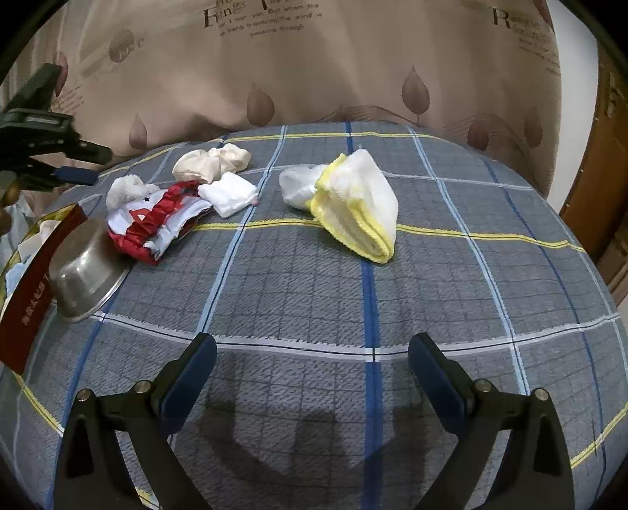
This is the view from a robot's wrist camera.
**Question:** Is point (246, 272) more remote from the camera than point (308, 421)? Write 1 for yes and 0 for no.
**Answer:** 1

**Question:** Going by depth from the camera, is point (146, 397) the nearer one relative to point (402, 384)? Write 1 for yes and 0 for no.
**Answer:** 1

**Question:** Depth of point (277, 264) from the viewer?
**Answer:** 17.0 cm

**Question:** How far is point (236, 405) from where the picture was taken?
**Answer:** 10.3 cm

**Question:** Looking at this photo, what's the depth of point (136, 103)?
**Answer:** 30.1 cm

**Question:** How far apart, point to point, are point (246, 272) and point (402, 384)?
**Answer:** 12.4 cm

